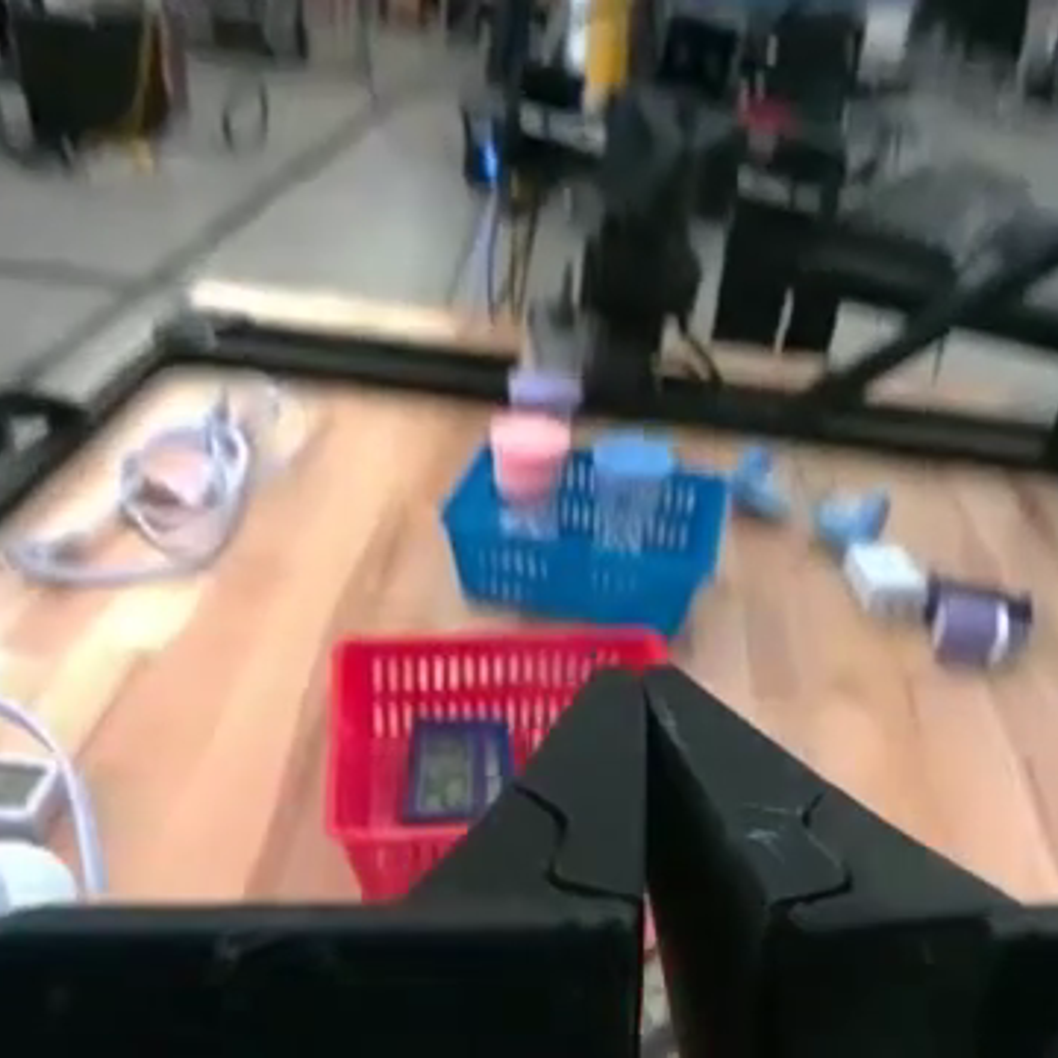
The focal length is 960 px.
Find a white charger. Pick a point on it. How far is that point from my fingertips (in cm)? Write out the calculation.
Where the fingertips would meet: at (646, 704), depth ≈ 11.0 cm
White charger: at (886, 577), depth ≈ 57.3 cm
Ahead = object depth - fingertip depth = 57.3 - 11.0 = 46.3 cm
Right of the fingertips ≈ 18.7 cm
Down from the fingertips ≈ 0.5 cm
Total distance = sqrt(ahead^2 + right^2 + down^2) = sqrt(46.3^2 + 18.7^2 + 0.5^2) = 49.9 cm
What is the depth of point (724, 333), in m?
1.053
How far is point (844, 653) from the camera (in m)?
0.544
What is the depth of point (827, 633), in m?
0.558
